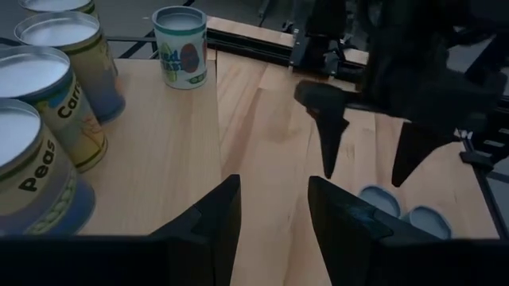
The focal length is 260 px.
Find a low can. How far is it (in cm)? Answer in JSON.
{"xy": [179, 21], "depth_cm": 31.1}
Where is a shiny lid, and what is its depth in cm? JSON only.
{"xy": [34, 66], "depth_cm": 20.2}
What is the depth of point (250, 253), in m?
0.37
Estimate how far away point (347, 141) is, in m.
0.53
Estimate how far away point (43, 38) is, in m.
0.23
